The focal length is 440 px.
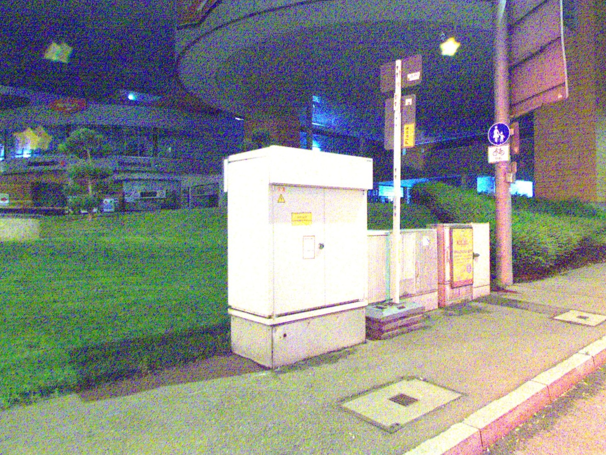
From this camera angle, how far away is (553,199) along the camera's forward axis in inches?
798

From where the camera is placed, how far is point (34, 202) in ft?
190

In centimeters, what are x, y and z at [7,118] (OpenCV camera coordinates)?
(-3299, -1175, 5049)

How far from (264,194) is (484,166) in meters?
43.2

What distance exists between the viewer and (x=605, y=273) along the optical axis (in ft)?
31.7

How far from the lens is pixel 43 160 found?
4870 centimetres

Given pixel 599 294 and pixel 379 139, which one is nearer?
pixel 599 294

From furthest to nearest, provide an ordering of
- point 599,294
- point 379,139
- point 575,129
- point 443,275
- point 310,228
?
point 379,139
point 575,129
point 599,294
point 443,275
point 310,228

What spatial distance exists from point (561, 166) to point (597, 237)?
11.1 meters

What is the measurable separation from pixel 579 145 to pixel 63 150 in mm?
24732

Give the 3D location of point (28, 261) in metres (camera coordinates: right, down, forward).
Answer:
(-3.57, 0.42, 5.94)

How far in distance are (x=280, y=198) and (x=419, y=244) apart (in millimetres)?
2764

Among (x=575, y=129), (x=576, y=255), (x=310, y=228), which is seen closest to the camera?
(x=310, y=228)

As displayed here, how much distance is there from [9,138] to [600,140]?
6825cm

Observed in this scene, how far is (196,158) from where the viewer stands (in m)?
63.6

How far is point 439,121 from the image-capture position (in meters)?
47.6

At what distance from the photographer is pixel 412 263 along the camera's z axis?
5.90 m

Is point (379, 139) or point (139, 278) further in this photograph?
point (379, 139)

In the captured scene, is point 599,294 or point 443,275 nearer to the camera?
point 443,275

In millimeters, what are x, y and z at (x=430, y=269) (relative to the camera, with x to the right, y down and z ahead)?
(1798, 564, 6187)

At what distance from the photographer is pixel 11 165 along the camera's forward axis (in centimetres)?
5028

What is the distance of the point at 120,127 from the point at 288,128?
23855mm

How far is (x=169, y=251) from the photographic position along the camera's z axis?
7.77m
